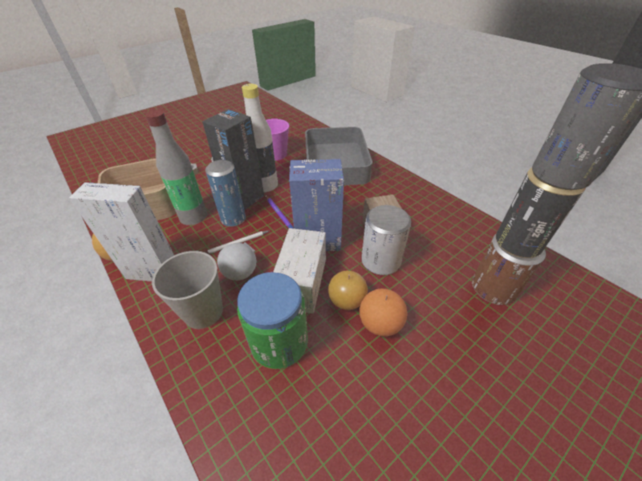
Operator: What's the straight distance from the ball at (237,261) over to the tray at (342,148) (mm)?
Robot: around 505 mm
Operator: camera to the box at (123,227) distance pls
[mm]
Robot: around 500 mm
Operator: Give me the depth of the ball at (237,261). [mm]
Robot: around 551 mm
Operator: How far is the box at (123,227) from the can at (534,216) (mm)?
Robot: around 582 mm
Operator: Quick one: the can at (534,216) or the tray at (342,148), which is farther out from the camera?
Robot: the tray
